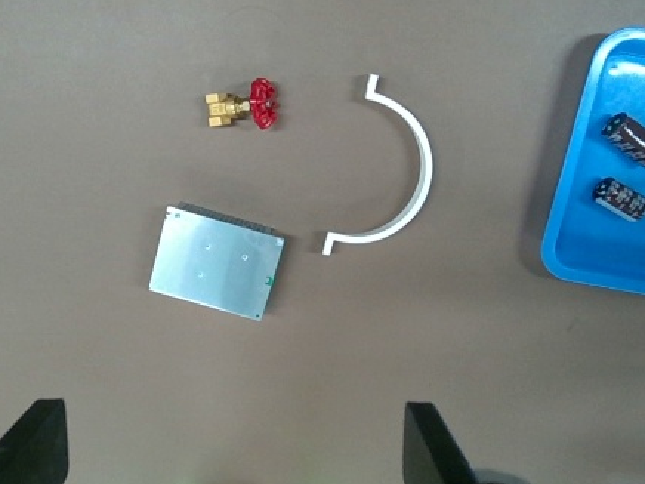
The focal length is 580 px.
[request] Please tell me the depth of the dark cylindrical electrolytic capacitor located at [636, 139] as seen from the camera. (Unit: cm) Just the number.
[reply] 59.9
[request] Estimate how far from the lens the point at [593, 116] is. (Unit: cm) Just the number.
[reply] 62.3
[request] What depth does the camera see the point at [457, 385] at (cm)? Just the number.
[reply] 70.2
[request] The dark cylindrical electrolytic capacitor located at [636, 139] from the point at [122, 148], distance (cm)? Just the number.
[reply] 53.9
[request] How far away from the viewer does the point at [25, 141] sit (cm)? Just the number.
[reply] 61.5
